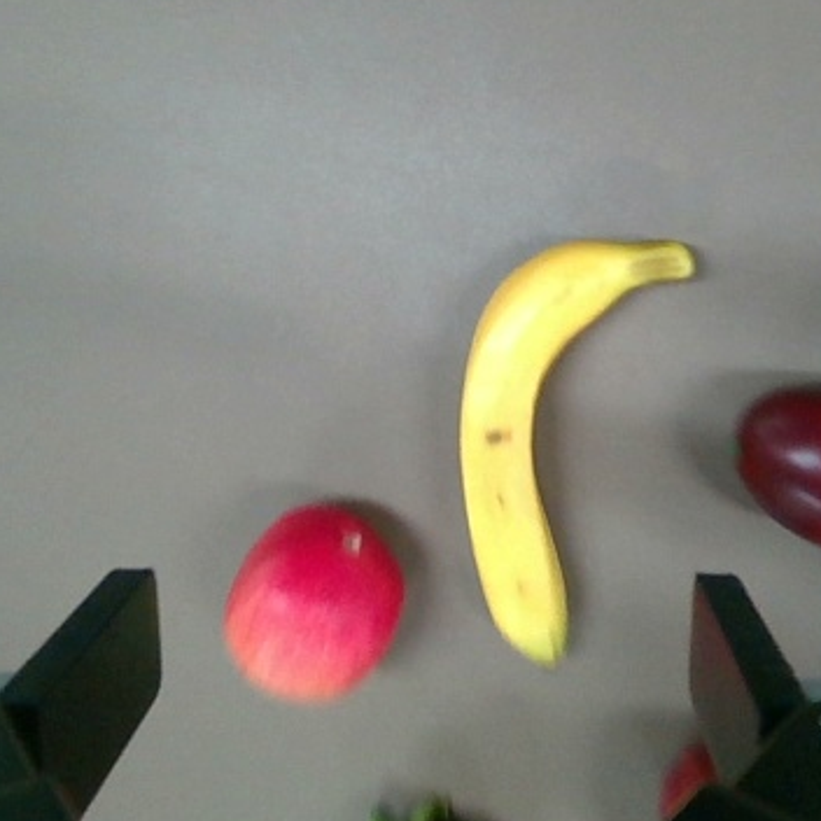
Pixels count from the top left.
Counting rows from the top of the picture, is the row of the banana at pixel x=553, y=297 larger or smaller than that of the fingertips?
Smaller.
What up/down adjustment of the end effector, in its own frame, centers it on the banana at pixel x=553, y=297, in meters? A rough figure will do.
Up 0.04 meters.
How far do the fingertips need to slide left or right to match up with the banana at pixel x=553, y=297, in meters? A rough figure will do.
Right 0.04 meters.
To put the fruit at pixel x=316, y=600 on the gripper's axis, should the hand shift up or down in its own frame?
Down.
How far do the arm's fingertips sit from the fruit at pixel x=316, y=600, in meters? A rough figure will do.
0.22 meters.
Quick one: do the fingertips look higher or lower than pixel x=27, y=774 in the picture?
Higher.
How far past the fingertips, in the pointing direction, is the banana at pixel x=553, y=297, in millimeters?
211 millimeters.
